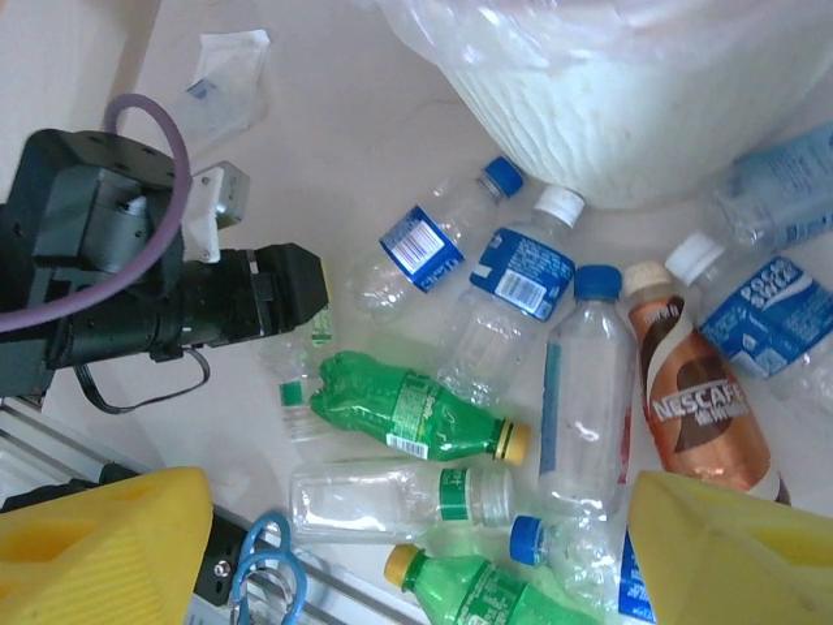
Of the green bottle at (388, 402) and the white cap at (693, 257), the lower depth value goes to the white cap.
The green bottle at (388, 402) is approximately 5.5 cm in width.
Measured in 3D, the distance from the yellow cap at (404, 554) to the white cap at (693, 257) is 27.9 cm.
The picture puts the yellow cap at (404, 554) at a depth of 36.4 cm.
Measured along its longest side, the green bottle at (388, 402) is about 15.7 cm.
